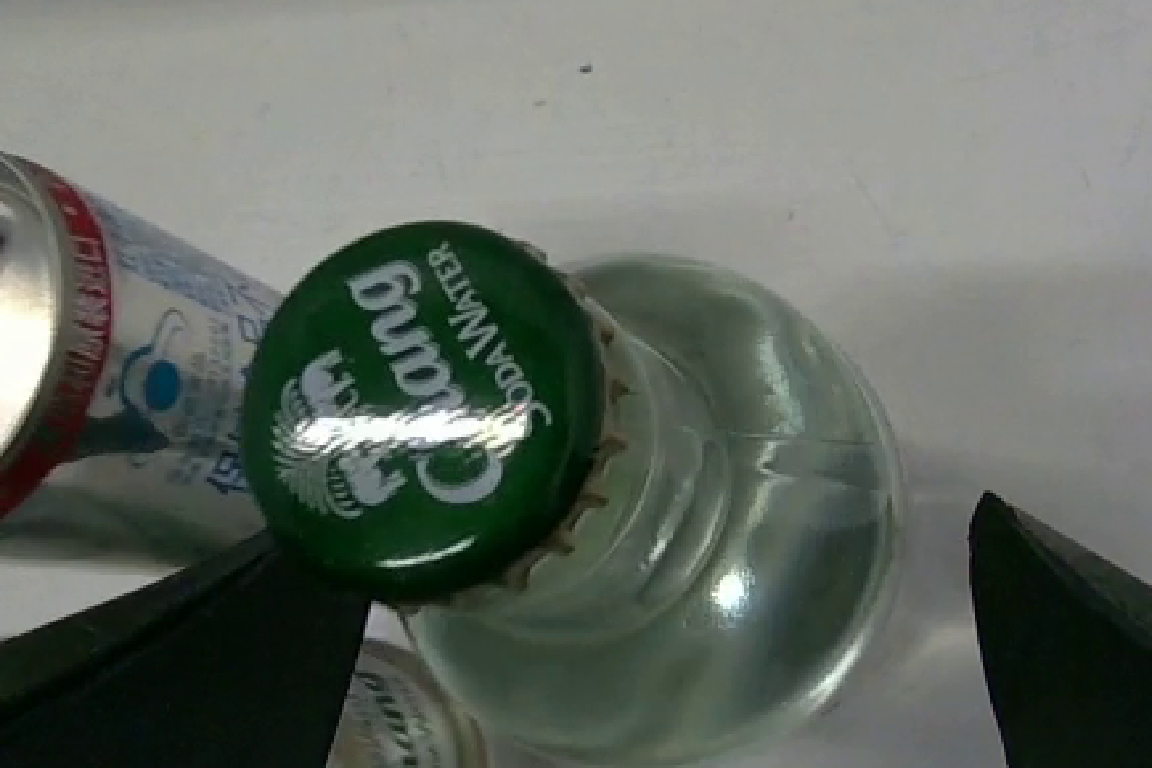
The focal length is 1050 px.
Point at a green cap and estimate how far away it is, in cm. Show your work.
Location: (427, 377)
Edge pixels: (341, 576), (509, 240)
Apparent span = √((509 − 341)² + (576 − 240)²) = 376 px
Physical span ≈ 2.5 cm
Depth = focal length × physical span / apparent span = 1050 × 2.5 / 376 = 7.0 cm
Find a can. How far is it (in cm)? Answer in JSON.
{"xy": [43, 353], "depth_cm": 12.2}
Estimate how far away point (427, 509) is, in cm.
6.8
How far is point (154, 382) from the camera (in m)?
0.133
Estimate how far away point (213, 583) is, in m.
0.108
